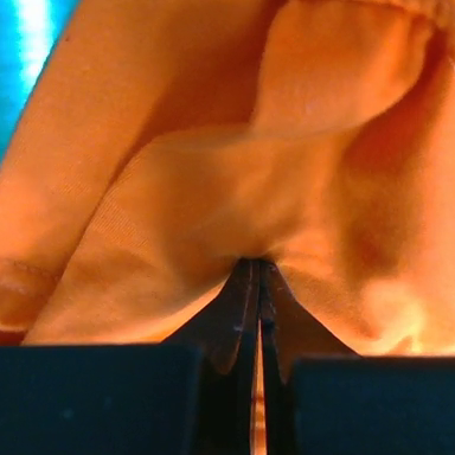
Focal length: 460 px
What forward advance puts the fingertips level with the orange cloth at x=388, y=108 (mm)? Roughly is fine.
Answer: 9 mm
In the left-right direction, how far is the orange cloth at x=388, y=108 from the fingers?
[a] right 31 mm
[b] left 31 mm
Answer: [a] right 31 mm
